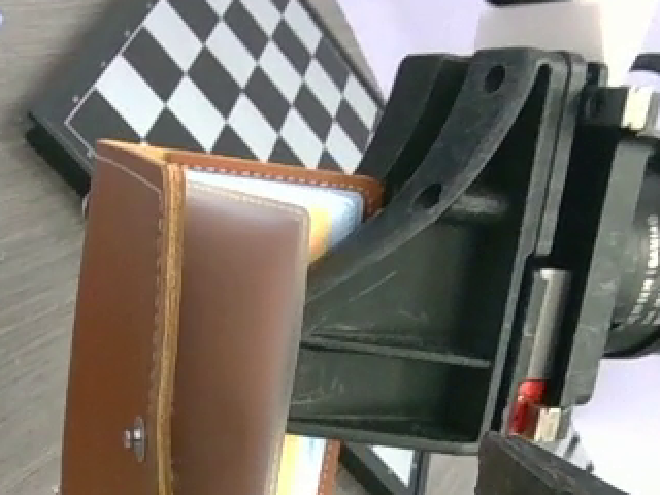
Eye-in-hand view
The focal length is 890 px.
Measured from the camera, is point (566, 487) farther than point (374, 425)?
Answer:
No.
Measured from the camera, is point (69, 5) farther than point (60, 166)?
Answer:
Yes.
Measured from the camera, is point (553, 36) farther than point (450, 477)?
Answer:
No.
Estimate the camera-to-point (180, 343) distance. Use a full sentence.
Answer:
The distance between the lens and point (180, 343) is 163 mm.
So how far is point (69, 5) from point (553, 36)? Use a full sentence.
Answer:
The distance separating point (69, 5) and point (553, 36) is roughly 323 mm.
